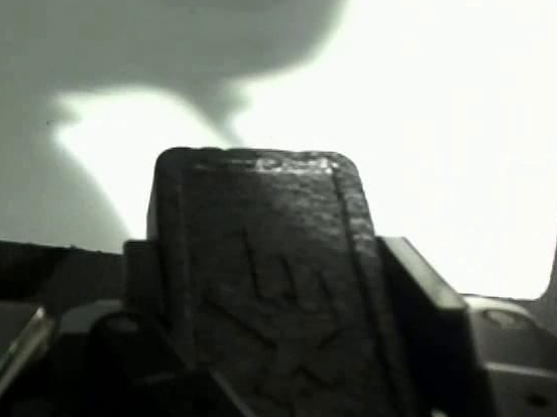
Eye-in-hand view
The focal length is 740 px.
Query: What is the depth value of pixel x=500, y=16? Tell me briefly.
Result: The camera is 338 millimeters from pixel x=500, y=16.
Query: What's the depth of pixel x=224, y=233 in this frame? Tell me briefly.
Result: Roughly 157 millimeters.
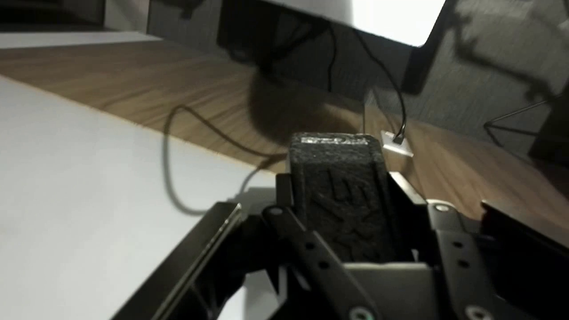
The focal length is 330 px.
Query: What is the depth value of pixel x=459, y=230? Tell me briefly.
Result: The camera is 111 millimeters from pixel x=459, y=230.
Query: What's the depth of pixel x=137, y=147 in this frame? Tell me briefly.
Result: Roughly 548 millimeters.
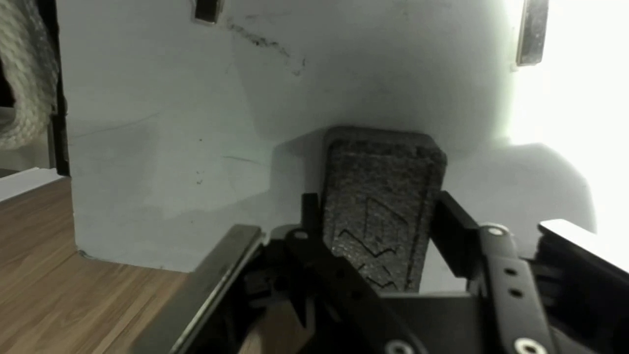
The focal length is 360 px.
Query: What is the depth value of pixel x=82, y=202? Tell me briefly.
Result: The camera is 195 millimeters from pixel x=82, y=202.
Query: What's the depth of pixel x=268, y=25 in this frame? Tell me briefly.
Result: Roughly 161 millimeters.
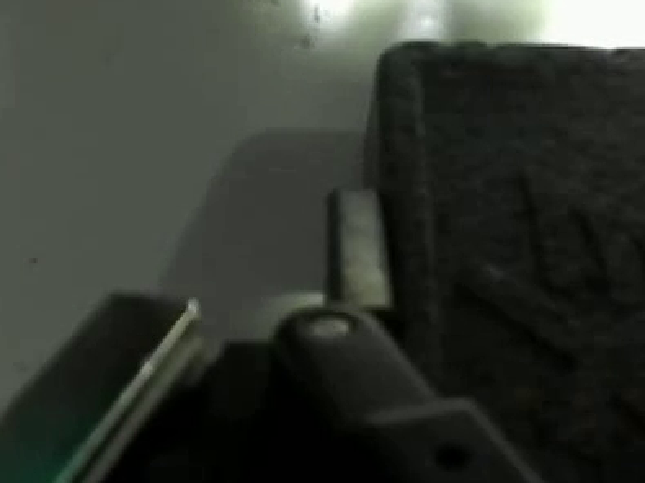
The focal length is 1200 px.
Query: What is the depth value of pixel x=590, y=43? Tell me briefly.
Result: The camera is 203 millimeters from pixel x=590, y=43.
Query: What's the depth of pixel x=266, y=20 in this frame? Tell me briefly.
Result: Roughly 205 millimeters.
